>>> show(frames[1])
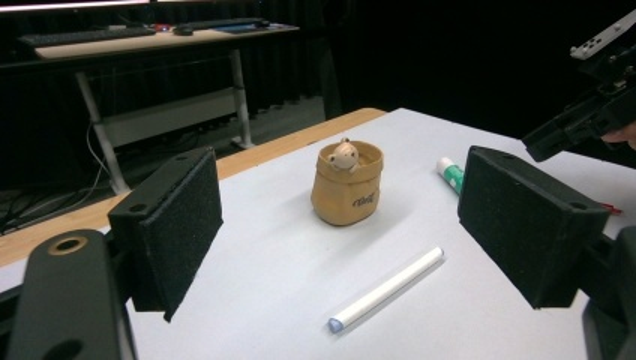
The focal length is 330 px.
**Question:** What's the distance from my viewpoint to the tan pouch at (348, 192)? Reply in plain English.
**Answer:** Approximately 36.1cm.

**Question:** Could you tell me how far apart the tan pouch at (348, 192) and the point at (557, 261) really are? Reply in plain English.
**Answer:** Somewhere around 28.7cm.

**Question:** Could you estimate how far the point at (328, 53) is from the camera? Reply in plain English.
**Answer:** It's roughly 161.4cm from the lens.

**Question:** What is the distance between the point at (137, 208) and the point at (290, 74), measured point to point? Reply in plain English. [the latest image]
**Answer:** Somewhere around 273.4cm.

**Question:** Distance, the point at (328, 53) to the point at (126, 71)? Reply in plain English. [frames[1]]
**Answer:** It comes to 113.6cm.

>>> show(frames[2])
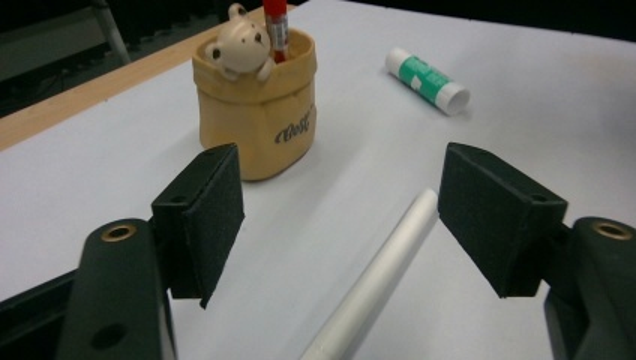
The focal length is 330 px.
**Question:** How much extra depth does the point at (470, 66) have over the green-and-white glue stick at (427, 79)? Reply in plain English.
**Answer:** Roughly 6.6cm.

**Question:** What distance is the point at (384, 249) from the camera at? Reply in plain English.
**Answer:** The camera is 17.5cm from the point at (384, 249).

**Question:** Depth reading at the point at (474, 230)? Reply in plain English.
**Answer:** It's 9.0cm away.

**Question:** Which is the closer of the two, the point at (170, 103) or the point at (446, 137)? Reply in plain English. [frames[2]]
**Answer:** The point at (446, 137) sits closer.

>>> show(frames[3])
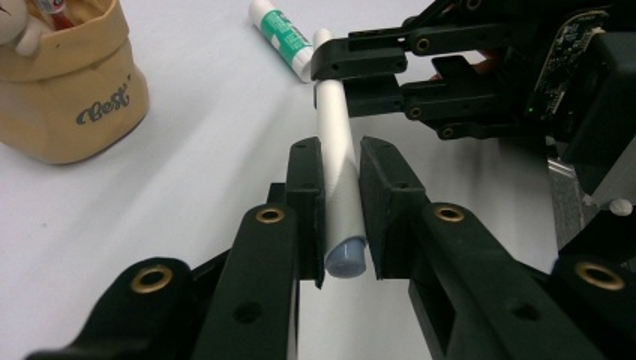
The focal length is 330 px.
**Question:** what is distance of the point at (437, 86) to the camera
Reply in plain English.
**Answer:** That's 15.4cm.

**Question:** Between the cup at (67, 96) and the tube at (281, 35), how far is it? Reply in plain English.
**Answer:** About 16.5cm, straight-line.

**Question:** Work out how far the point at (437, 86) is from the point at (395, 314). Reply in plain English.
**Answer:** Around 11.9cm, point to point.

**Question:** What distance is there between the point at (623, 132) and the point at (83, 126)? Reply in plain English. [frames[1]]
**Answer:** Close to 202.6cm.

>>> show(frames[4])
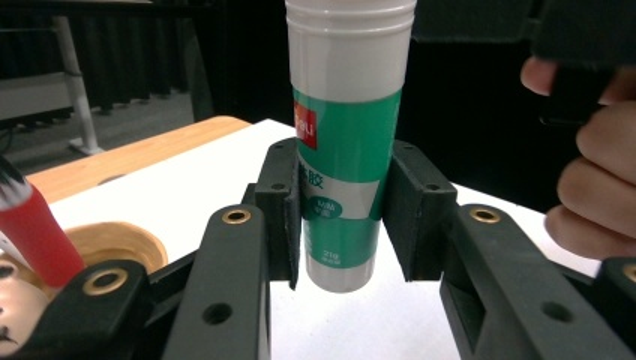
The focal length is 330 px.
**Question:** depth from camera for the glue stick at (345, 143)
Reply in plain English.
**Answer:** Estimated at 6.5cm.

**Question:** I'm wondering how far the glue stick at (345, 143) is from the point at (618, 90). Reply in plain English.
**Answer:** About 13.8cm apart.

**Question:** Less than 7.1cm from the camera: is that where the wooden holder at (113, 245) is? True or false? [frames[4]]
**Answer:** false

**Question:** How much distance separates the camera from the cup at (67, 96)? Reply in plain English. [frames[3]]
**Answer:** That's 16.2cm.

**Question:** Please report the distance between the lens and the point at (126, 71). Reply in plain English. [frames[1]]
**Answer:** Maybe 181.1cm.

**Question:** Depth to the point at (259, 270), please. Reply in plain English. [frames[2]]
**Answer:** Maybe 17.5cm.

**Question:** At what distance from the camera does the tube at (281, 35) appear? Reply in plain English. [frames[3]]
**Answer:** The camera is 27.2cm from the tube at (281, 35).

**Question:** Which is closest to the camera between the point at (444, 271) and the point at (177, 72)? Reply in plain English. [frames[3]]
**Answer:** The point at (444, 271) is nearer the lens.

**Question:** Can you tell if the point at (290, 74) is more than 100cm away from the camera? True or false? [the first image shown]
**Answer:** true

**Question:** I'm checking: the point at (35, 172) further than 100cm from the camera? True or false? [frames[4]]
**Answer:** true

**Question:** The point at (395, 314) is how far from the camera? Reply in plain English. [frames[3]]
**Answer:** Maybe 17.4cm.

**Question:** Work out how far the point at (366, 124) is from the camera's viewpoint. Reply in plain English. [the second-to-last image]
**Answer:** Somewhere near 25.7cm.

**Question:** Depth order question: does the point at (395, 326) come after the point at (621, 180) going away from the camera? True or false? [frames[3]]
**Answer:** true

